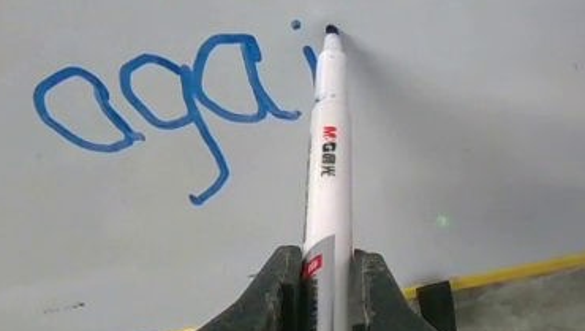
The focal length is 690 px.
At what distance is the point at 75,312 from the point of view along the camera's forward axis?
254 mm

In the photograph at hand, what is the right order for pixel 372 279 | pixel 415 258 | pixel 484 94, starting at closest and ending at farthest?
pixel 372 279 → pixel 484 94 → pixel 415 258

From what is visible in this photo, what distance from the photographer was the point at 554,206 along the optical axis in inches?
9.33

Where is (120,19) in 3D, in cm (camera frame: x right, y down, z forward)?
(-4.4, -3.8, 18.5)

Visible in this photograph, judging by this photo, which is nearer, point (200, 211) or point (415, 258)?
point (200, 211)

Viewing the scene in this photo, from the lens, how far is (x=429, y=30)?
0.191m

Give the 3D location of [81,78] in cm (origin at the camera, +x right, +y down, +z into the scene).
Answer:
(-5.7, -2.4, 19.5)

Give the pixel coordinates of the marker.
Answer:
[326, 171]

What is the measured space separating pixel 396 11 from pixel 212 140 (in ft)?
0.219

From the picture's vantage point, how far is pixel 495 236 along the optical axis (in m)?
0.244

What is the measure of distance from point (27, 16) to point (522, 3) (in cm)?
13.2

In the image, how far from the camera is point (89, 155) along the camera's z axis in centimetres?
21.2

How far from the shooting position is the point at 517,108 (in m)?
0.210

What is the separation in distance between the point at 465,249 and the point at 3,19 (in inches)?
6.53

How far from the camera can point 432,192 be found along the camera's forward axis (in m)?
0.229

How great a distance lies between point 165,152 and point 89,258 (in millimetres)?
53

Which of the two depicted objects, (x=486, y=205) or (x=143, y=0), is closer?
(x=143, y=0)

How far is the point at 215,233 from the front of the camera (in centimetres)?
23.4
